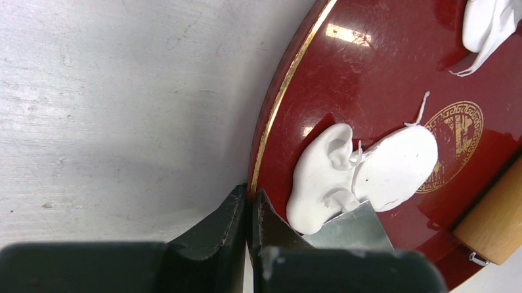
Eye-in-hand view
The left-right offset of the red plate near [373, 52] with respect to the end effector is 59 millimetres to the right.
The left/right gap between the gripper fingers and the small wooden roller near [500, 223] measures 205 millimetres to the right.
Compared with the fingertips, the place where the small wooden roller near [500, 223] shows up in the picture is lower.
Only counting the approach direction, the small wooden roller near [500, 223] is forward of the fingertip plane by 29 millimetres.
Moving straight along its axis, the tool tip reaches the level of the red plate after 46 millimetres.
